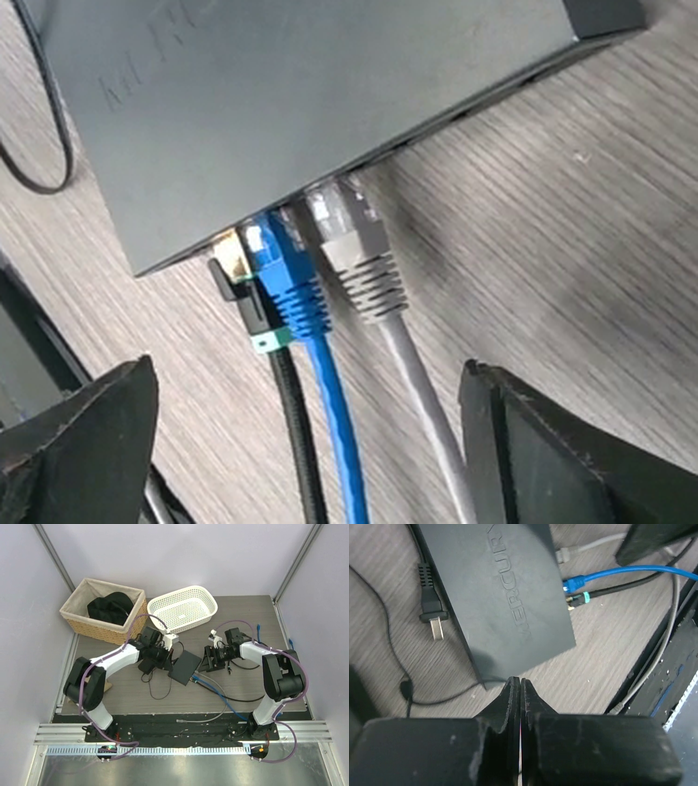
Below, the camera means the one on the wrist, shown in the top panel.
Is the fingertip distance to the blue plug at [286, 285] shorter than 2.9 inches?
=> yep
